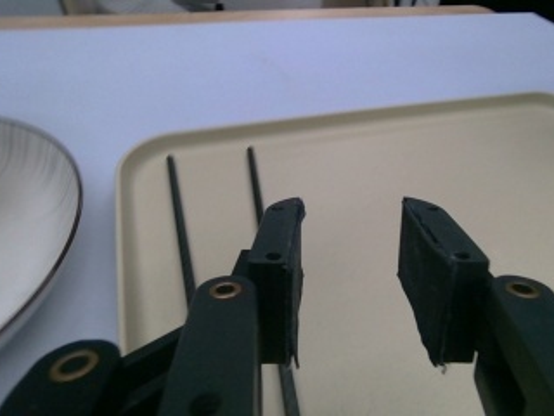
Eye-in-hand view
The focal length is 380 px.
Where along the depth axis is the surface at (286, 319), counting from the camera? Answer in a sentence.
Seen from the camera, the surface at (286, 319) lies at a depth of 7.8 cm.

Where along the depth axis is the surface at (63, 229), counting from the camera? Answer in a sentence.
Seen from the camera, the surface at (63, 229) lies at a depth of 18.4 cm.

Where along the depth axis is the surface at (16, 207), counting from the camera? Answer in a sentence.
Seen from the camera, the surface at (16, 207) lies at a depth of 20.6 cm.

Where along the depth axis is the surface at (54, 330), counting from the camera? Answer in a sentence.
Seen from the camera, the surface at (54, 330) lies at a depth of 16.8 cm.

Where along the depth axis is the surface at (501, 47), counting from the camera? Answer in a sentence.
Seen from the camera, the surface at (501, 47) lies at a depth of 41.8 cm.

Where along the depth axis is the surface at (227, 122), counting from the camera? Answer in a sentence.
Seen from the camera, the surface at (227, 122) lies at a depth of 28.3 cm.

